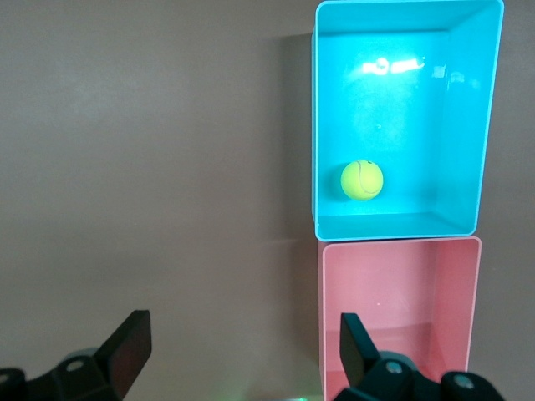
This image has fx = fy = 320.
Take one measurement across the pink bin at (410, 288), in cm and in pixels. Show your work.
Actual size ≈ 24.2 cm
Edge pixels: (319, 321), (472, 315)
Apparent size = √((472 - 319)² + (321 - 315)²) = 153 px
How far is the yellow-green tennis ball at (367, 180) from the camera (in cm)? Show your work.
Actual size ≈ 6.4 cm
Edge pixels: (341, 180), (383, 180)
Apparent size = 383 - 341 = 42 px
Distance = focal length × actual size / apparent size = 320 × 6.4 / 42 = 48.8 cm
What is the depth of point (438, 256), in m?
0.585
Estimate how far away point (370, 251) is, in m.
0.582
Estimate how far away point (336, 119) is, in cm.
53.4
